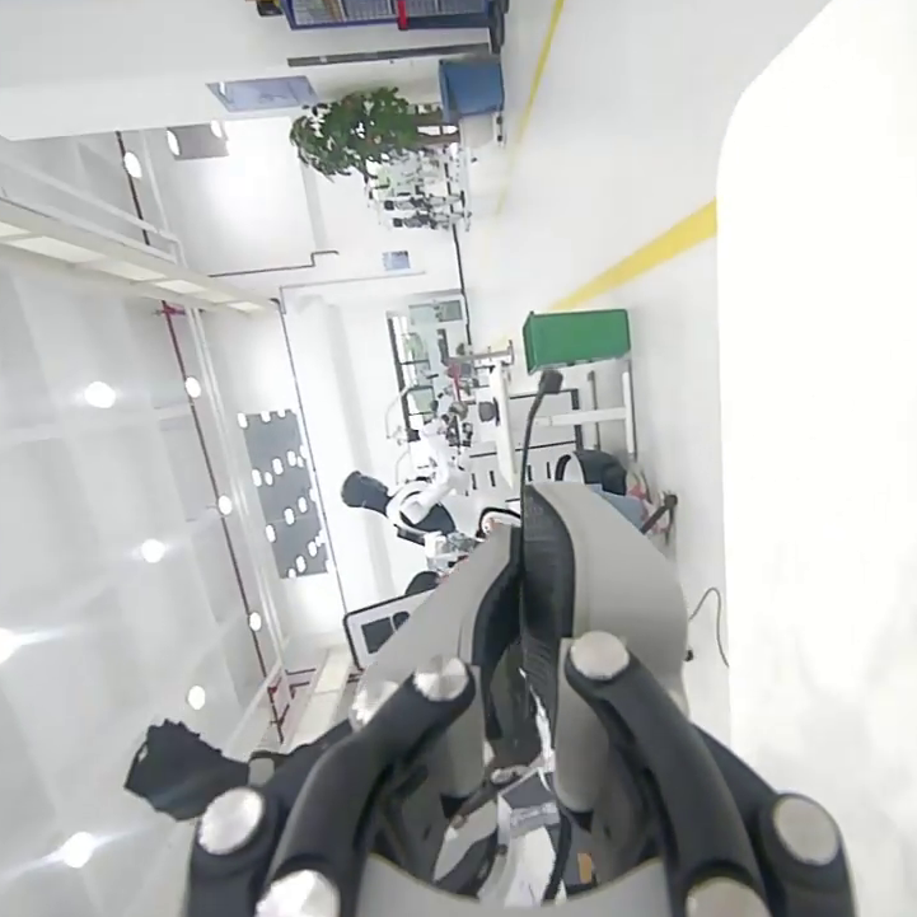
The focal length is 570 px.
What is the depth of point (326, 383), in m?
6.759
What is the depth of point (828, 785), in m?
0.344
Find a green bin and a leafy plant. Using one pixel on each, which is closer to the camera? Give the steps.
Green bin: pixel (556, 337), depth ≈ 249.6 cm
Leafy plant: pixel (352, 131), depth ≈ 465.3 cm
Comparison: 249.6 < 465.3
Closer to the camera: green bin
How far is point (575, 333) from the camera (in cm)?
250.4
